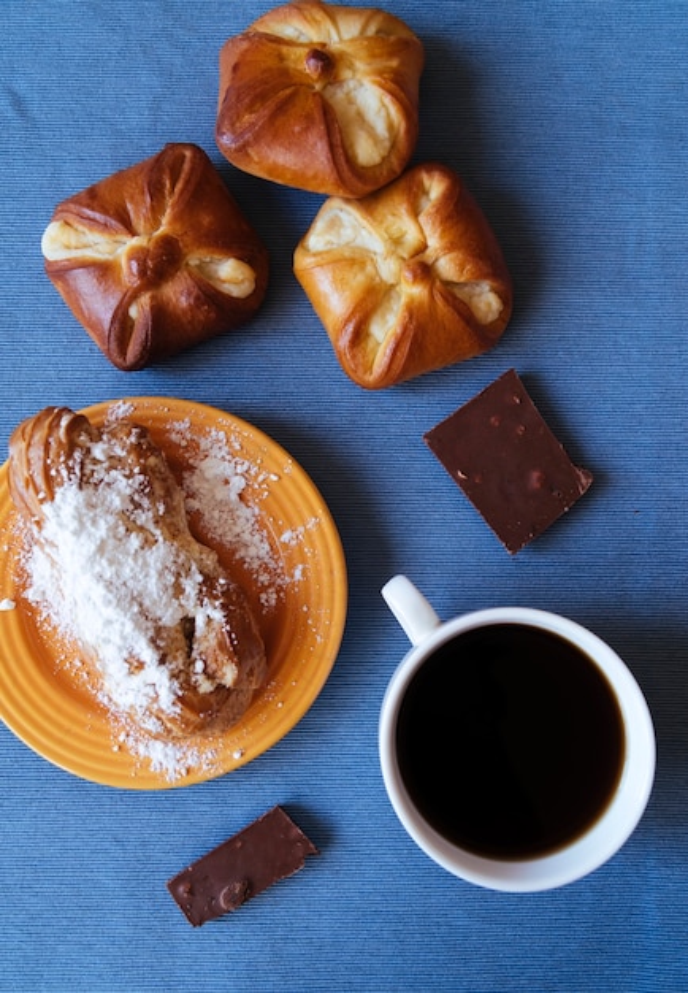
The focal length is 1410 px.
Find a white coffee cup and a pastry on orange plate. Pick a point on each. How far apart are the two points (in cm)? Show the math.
White coffee cup: pixel (611, 811), depth ≈ 45.6 cm
Pastry on orange plate: pixel (132, 576), depth ≈ 45.4 cm
Difference in the image plane ≈ 17.3 cm
Depth difference = 45.6 − 45.4 = 0.2 cm
Total distance = √(difference in the image plane² + depth difference²) = √(17.3² + 0.2²) = 17.3 cm
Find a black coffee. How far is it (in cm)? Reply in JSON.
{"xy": [509, 741], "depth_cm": 46.0}
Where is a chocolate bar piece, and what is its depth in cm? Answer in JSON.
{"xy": [508, 462], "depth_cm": 49.2}
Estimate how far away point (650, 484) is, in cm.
50.1
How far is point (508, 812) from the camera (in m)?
0.460
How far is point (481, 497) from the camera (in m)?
0.491
